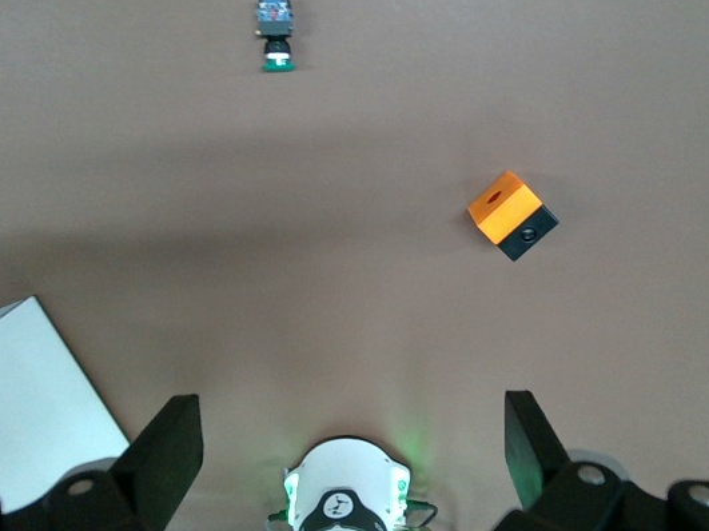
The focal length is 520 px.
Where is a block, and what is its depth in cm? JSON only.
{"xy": [510, 214], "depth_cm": 58.8}
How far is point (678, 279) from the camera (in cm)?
70.0
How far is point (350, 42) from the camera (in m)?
0.601
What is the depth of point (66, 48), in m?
0.596
